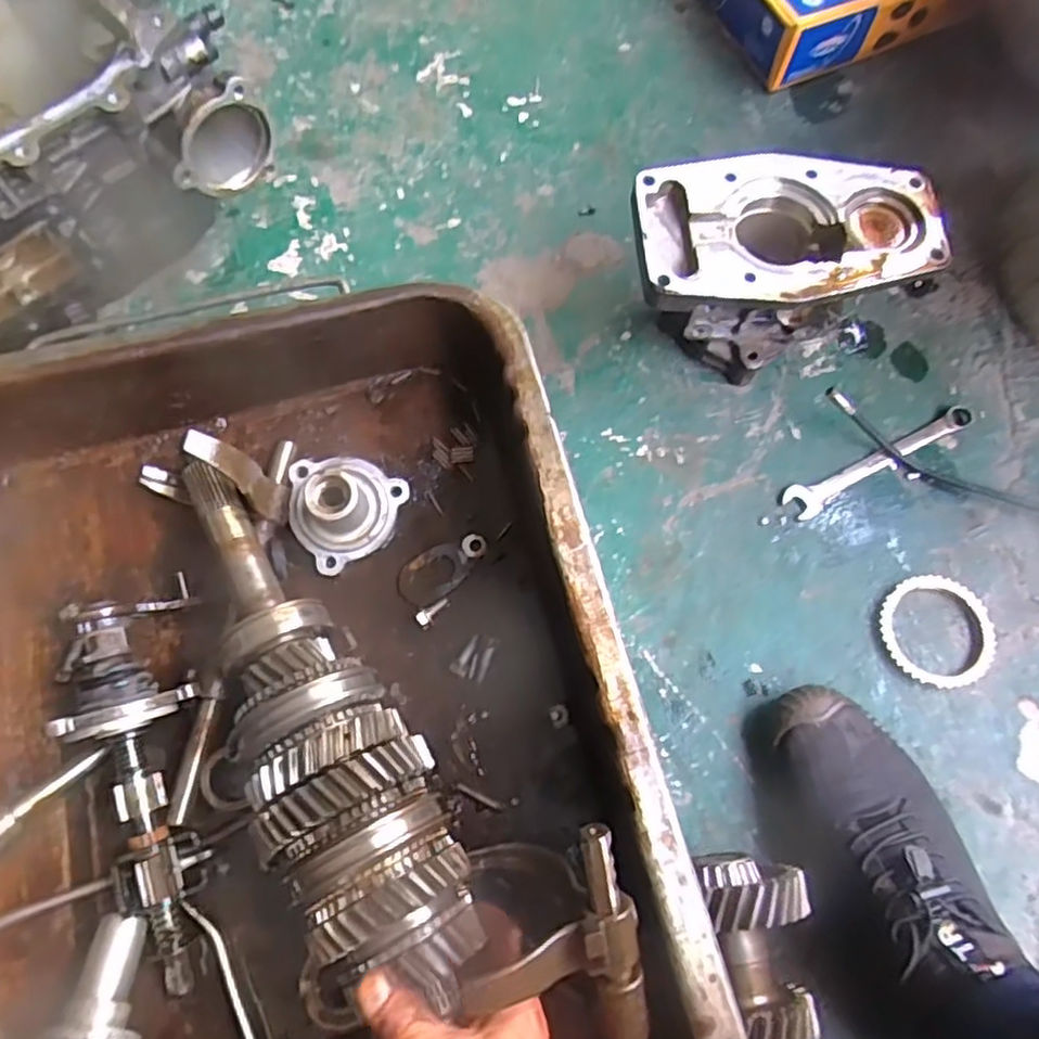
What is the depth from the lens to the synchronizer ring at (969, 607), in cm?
50.8
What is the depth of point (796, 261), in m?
0.482
